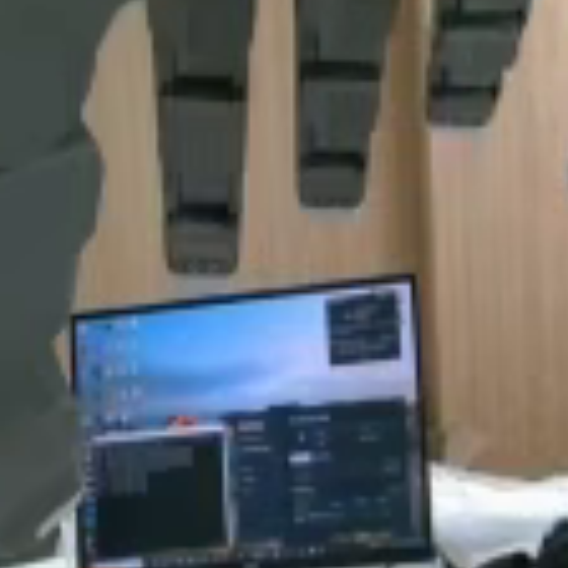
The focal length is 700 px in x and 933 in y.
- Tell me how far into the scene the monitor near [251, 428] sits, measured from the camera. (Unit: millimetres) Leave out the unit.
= 1049
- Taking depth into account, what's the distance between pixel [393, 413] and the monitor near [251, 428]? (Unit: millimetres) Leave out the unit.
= 215
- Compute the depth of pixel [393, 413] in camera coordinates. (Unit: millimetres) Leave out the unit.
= 1020
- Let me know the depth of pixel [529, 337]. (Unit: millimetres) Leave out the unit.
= 2510
